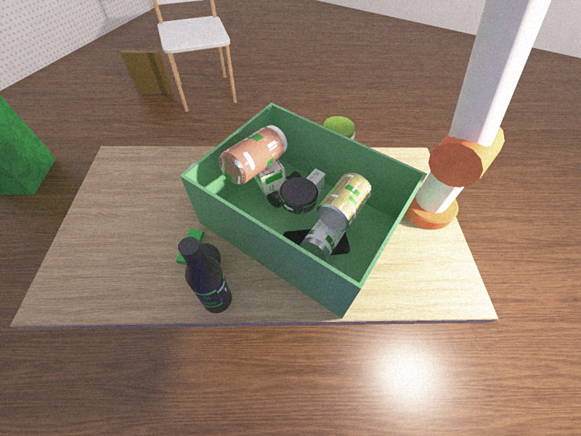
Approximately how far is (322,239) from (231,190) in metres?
0.290

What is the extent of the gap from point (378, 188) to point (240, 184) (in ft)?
1.070

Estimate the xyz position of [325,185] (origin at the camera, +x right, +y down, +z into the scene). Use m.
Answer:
(0.096, -0.088, 0.787)

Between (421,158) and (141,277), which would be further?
(421,158)

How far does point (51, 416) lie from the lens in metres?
1.136

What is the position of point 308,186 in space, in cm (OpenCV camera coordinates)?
(4.0, -7.0, 64.4)

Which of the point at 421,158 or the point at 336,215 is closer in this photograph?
the point at 336,215

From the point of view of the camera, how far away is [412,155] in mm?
866

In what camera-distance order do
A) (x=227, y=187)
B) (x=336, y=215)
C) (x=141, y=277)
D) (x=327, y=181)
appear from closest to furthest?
(x=336, y=215), (x=141, y=277), (x=227, y=187), (x=327, y=181)

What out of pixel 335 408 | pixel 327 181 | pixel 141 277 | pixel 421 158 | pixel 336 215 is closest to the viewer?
pixel 336 215

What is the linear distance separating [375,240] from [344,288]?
0.248 meters

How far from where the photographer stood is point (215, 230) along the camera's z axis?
26.80 inches

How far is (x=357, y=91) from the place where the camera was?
2440mm

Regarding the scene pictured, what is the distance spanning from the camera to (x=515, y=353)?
131.2 cm

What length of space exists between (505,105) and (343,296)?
1.395 feet

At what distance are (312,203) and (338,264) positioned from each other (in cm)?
15.3

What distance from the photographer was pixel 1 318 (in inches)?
52.62

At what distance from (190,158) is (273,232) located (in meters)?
0.463

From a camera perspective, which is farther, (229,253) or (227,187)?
(227,187)

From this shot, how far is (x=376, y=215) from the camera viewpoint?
2.413 feet

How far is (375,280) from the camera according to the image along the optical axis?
0.639 m

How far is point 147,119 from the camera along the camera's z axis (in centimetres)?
216.3

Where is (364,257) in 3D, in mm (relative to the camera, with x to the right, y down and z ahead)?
(170, 91, 667)
